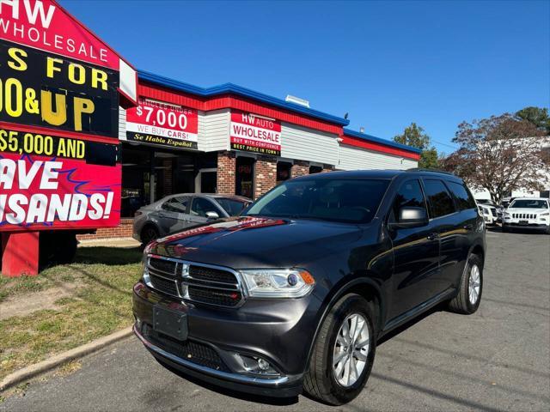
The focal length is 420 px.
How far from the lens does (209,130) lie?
14.1 meters

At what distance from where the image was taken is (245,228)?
3443mm

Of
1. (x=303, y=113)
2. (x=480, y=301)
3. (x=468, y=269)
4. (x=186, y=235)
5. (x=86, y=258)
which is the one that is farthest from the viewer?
(x=303, y=113)

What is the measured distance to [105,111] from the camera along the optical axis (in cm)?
688

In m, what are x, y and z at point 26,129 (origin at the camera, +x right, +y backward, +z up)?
(-3.53, -5.95, 1.09)

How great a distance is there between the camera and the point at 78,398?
3.19 m

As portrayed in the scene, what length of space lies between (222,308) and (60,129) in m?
4.94

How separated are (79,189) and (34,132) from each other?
3.41ft

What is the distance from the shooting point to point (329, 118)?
717 inches

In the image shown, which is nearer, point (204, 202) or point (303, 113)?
point (204, 202)

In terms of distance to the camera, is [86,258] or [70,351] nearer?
[70,351]

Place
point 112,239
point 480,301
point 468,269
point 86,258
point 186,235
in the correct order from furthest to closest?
1. point 112,239
2. point 86,258
3. point 480,301
4. point 468,269
5. point 186,235

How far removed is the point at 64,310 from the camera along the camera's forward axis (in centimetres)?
507

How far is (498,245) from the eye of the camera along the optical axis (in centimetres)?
1420

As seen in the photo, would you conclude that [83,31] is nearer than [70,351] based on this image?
No

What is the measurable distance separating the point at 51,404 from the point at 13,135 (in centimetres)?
418

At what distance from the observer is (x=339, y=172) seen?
4.67 metres

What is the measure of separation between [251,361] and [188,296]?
2.10 feet

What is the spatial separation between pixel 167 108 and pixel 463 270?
33.5 ft

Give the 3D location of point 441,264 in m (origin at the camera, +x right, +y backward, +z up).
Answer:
(1.77, -4.48, -0.63)

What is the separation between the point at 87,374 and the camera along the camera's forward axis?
361cm

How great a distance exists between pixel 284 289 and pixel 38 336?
9.79 feet

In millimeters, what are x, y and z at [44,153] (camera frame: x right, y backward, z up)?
(-3375, -6145, 773)
